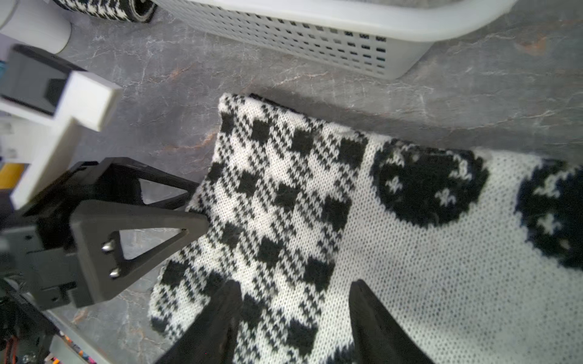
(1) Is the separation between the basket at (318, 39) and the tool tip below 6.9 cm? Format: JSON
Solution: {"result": false}
